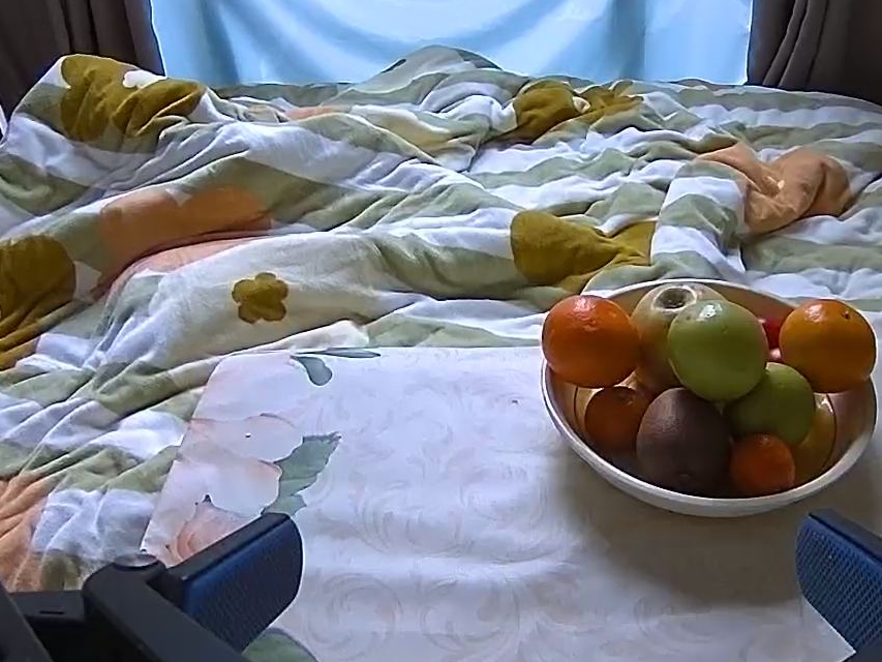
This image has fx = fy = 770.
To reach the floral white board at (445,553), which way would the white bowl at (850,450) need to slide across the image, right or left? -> left
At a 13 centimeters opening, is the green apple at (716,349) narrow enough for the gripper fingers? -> yep
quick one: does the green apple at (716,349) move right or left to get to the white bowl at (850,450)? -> right
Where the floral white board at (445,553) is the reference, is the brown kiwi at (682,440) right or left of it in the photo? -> right
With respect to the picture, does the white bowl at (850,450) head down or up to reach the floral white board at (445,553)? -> down
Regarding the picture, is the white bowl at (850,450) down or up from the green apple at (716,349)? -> down
